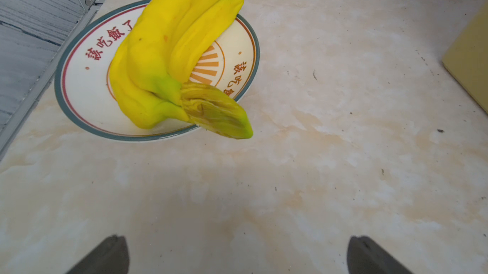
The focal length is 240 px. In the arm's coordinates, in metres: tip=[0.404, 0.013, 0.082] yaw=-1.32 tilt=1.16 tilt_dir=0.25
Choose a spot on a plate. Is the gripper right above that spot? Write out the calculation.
Plate: at (225, 69)
Going straight down, the gripper lands at: (231, 272)
Gap right in the image ≈ -0.004 m
Gap up in the image ≈ 0.164 m
Image right, in the arm's axes = (cos(yaw), sin(yaw)) = (cos(-1.32), sin(-1.32)) = (0.248, -0.969)
Image up, in the arm's axes = (-sin(yaw), cos(yaw)) = (0.969, 0.248)
Move = gap right × image right + gap up × image up = -0.004 × (0.248, -0.969) + 0.164 × (0.969, 0.248) = (0.158, 0.045) m
Target = tip + move = (0.404, 0.013) + (0.158, 0.045) = (0.562, 0.058) m
Distance to move = √(0.158² + 0.045²) = 0.164 m
Lined up (within 0.02 m)? 0.164 ≥ 0.02, so no
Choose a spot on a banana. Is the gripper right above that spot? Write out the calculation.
Banana: at (215, 20)
Going straight down, the gripper lands at: (231, 272)
Gap right in the image ≈ -0.014 m
Gap up in the image ≈ 0.200 m
Image right, in the arm's axes = (cos(yaw), sin(yaw)) = (cos(-1.32), sin(-1.32)) = (0.248, -0.969)
Image up, in the arm's axes = (-sin(yaw), cos(yaw)) = (0.969, 0.248)
Move = gap right × image right + gap up × image up = -0.014 × (0.248, -0.969) + 0.200 × (0.969, 0.248) = (0.190, 0.063) m
Target = tip + move = (0.404, 0.013) + (0.190, 0.063) = (0.594, 0.076) m
Distance to move = √(0.190² + 0.063²) = 0.200 m
Lined up (within 0.02 m)? 0.200 ≥ 0.02, so no
